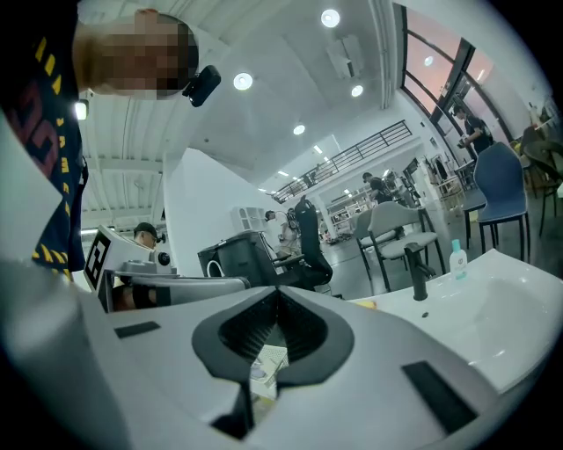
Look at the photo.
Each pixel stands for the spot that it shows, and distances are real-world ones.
Query: Between the spot at pixel (321, 105) and the spot at pixel (358, 278), how far is it?
Result: Approx. 5.99 m.
Query: the depth at the spot at pixel (358, 278)?
Result: Approx. 1.50 m.
Query: What distance is there between the spot at pixel (360, 157) and the spot at pixel (399, 268)?
Result: Approx. 5.31 m.
